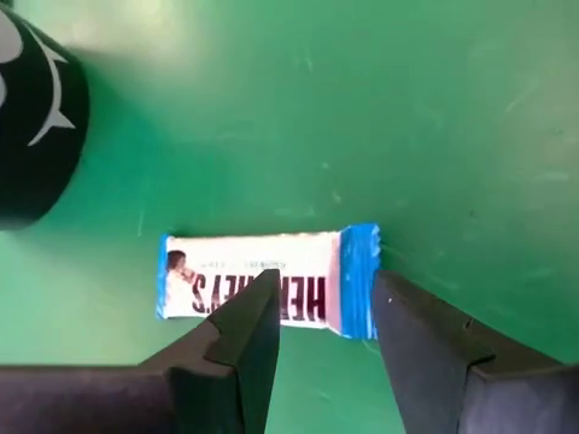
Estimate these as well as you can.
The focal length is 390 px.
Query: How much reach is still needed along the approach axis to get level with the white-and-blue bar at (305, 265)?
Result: About 0.5 in.
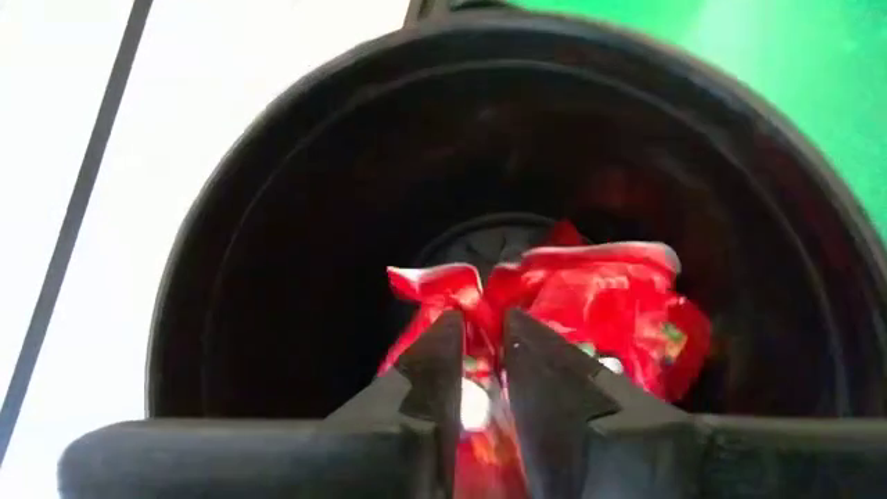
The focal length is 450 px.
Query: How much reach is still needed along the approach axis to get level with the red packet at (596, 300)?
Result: About 0.5 in.
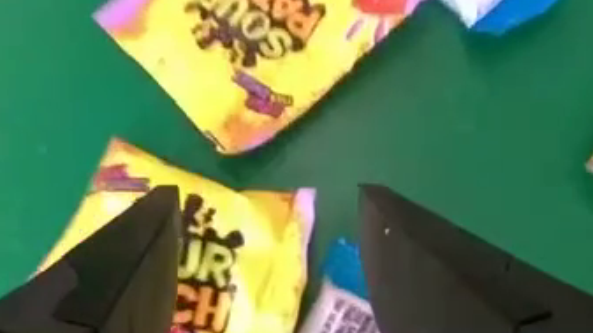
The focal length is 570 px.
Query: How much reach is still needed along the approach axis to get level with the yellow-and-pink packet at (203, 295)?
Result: About 0.9 in.
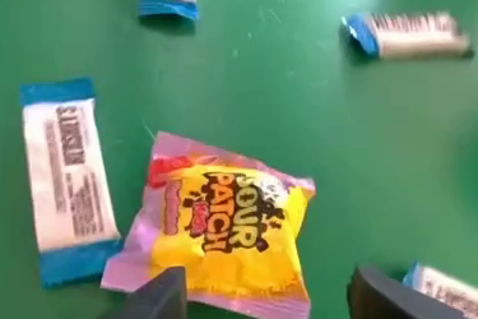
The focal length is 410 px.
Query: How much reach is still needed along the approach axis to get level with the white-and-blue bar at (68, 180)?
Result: About 2.7 in.
